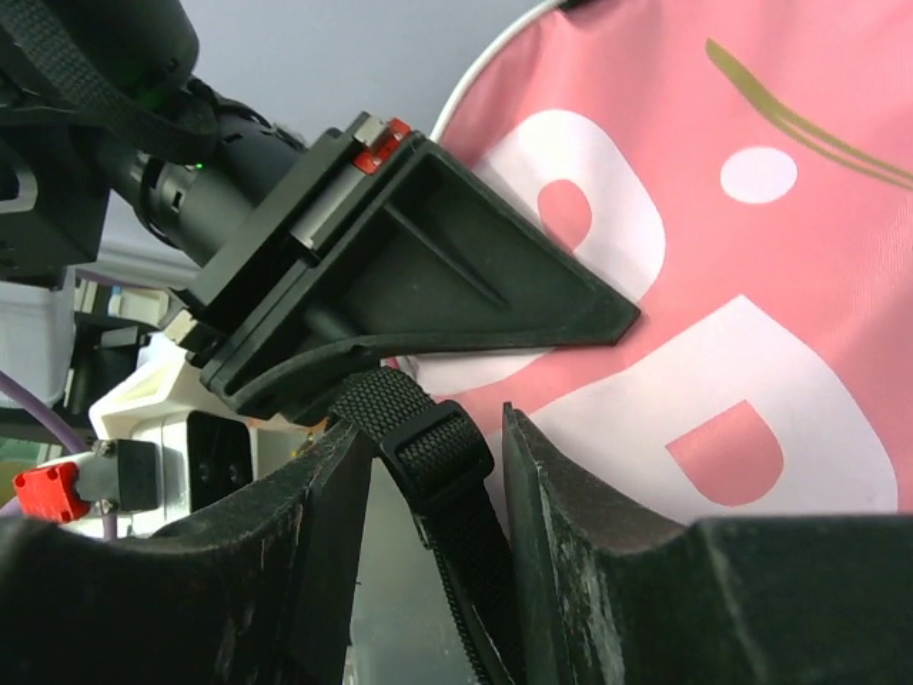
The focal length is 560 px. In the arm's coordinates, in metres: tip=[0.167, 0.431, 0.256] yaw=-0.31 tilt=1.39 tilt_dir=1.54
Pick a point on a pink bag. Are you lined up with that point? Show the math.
Pink bag: at (711, 149)
Where the gripper would land, going straight down: (437, 419)
Offset right in the image ≈ 0.056 m
Offset up in the image ≈ 0.079 m
Image right, in the arm's axes = (cos(yaw), sin(yaw)) = (cos(-0.31), sin(-0.31)) = (0.952, -0.305)
Image up, in the arm's axes = (-sin(yaw), cos(yaw)) = (0.305, 0.952)
Move = offset right × image right + offset up × image up = 0.056 × (0.952, -0.305) + 0.079 × (0.305, 0.952) = (0.077, 0.058) m
Target = tip + move = (0.167, 0.431) + (0.077, 0.058) = (0.244, 0.489) m
Length of the move = √(0.077² + 0.058²) = 0.096 m
Lined up (within 0.02 m)? 0.096 ≥ 0.02, so no
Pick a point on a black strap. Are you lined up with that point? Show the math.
Black strap: at (435, 453)
Where the gripper would land, going straight down: (437, 419)
Offset right in the image ≈ 0.002 m
Offset up in the image ≈ -0.010 m
Image right, in the arm's axes = (cos(yaw), sin(yaw)) = (cos(-0.31), sin(-0.31)) = (0.952, -0.305)
Image up, in the arm's axes = (-sin(yaw), cos(yaw)) = (0.305, 0.952)
Move = offset right × image right + offset up × image up = 0.002 × (0.952, -0.305) + (-0.010) × (0.305, 0.952) = (-0.001, -0.010) m
Target = tip + move = (0.167, 0.431) + (-0.001, -0.010) = (0.166, 0.421) m
Length of the move = √((-0.001)² + (-0.010)²) = 0.010 m
Lined up (within 0.02 m)? 0.010 < 0.02, so yes
